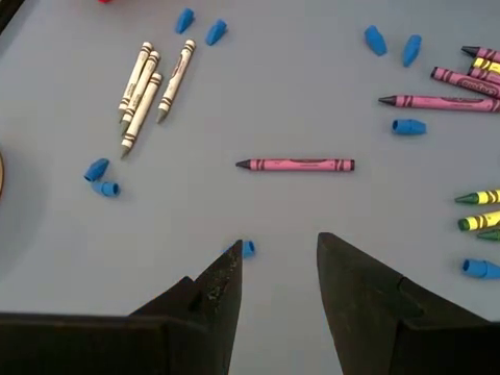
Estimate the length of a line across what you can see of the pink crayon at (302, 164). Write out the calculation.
Real span ≈ 9.1 cm
Edges: (236, 164), (354, 165)
Span in the image = √((354 − 236)² + (165 − 164)²) = 118 px
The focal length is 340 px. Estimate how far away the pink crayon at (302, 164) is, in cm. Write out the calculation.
Depth = focal length × real span / span in the image = 340 × 9.1 / 118 = 26.2 cm
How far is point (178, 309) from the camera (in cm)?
5.9
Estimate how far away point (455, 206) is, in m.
0.235
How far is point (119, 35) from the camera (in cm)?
35.2
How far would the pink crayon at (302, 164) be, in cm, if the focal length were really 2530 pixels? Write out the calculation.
Depth = focal length × real span / span in the image = 2530 × 9.1 / 118 = 195.1 cm
